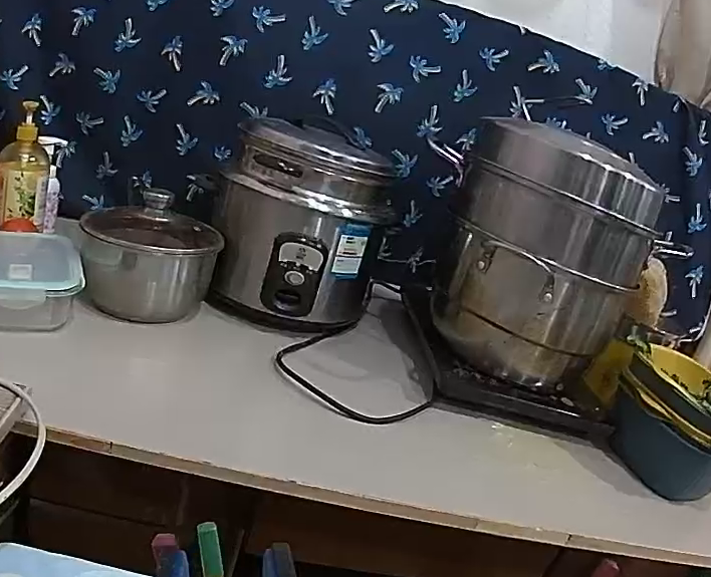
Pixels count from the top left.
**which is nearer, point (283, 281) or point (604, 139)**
Point (283, 281)

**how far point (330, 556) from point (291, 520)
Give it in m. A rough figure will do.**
0.08m

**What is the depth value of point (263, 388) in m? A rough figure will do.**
0.68m

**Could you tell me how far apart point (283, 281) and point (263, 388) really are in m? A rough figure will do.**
0.17m

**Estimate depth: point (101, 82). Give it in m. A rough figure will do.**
0.98m

